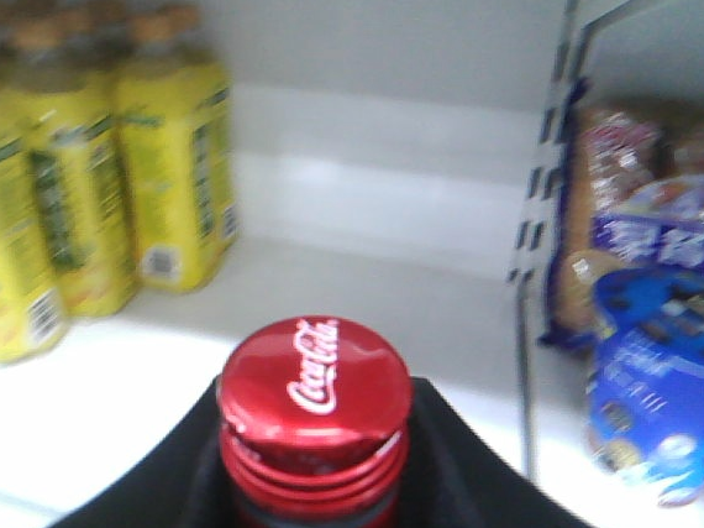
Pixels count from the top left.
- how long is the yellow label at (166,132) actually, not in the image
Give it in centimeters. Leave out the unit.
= 16.6
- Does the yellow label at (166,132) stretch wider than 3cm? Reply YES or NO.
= YES.
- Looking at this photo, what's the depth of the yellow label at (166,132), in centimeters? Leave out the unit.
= 44.1
